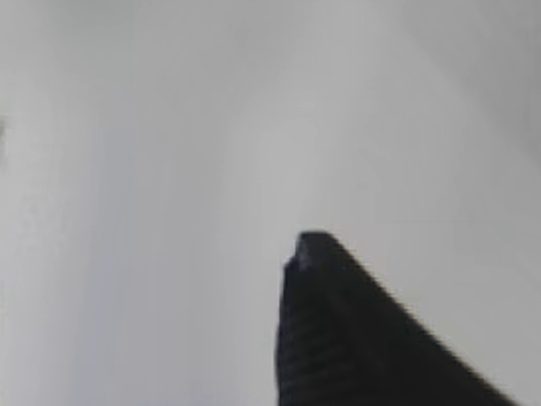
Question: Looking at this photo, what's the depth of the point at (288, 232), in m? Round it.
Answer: Close to 0.27 m.

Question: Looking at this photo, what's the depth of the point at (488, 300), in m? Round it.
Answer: Close to 0.28 m.

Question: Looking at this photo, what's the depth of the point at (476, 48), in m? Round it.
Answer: Close to 0.27 m.

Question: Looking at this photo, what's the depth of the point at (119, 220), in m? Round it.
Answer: Close to 0.27 m.

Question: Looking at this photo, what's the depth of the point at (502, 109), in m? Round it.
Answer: Close to 0.27 m.

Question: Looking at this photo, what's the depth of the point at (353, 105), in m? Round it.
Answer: Close to 0.27 m.

